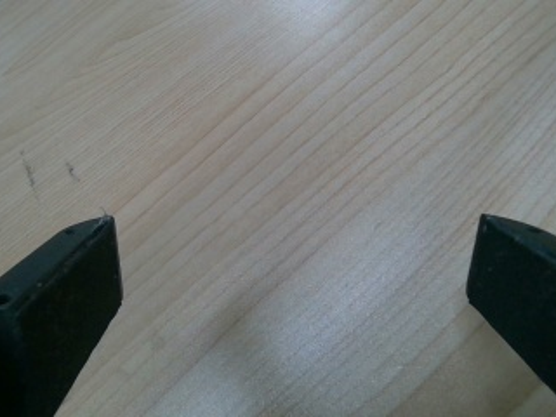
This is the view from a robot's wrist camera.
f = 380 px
point (120, 315) distance from lens	0.134 meters
point (501, 259) distance from lens	0.081 meters
point (334, 320) distance from lens	0.117 meters
point (258, 397) distance from lens	0.112 meters
